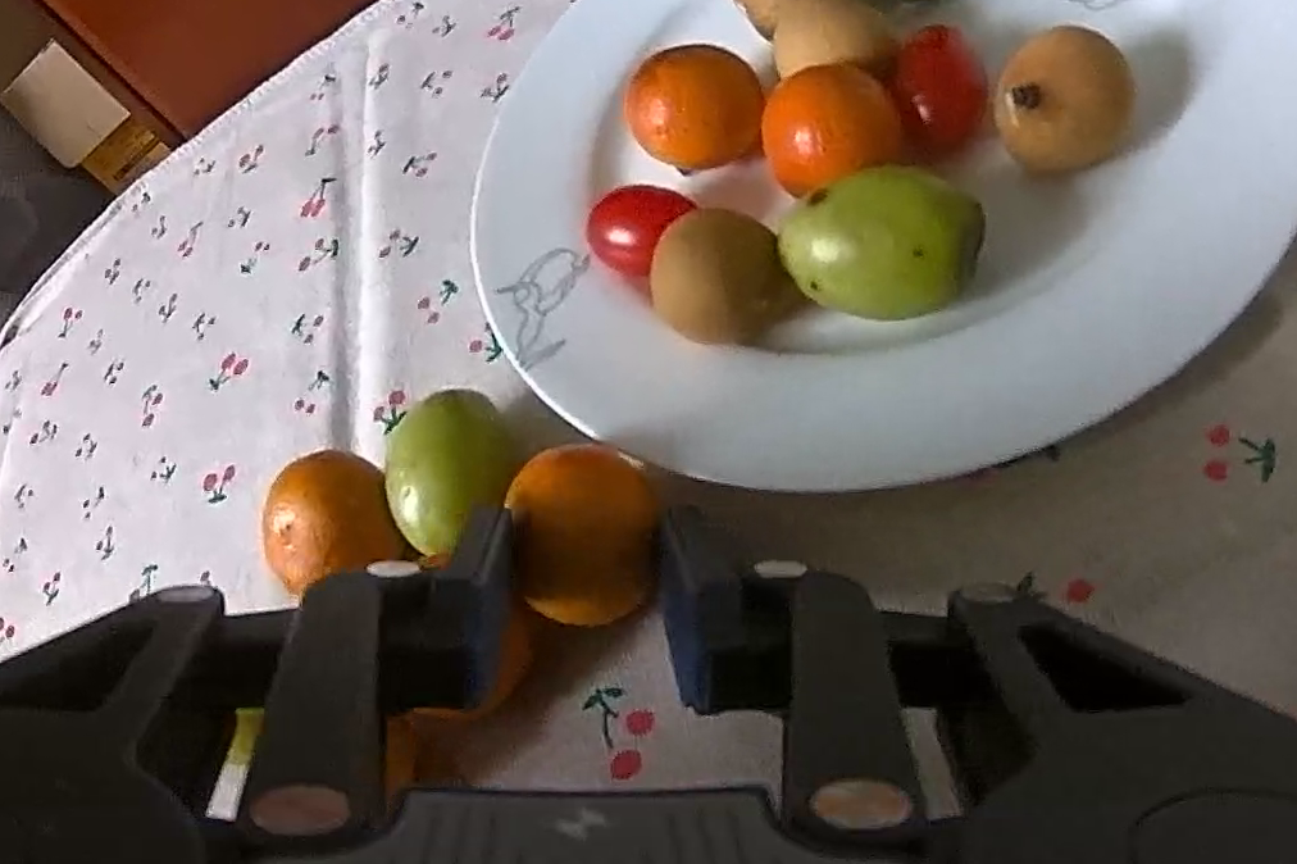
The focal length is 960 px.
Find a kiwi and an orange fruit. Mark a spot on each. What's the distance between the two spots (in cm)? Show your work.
Kiwi: at (717, 278), depth ≈ 17.5 cm
Orange fruit: at (831, 122), depth ≈ 17.6 cm
Gap in the image plane ≈ 3.8 cm
Depth gap = 17.6 - 17.5 = 0.1 cm
Straight-line distance = sqrt(gap in the image plane^2 + depth gap^2) = sqrt(3.8^2 + 0.1^2) = 3.8 cm
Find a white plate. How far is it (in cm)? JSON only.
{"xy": [1107, 272], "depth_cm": 15.0}
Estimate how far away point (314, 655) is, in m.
0.08
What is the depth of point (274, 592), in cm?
22.3
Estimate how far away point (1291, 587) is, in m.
0.11
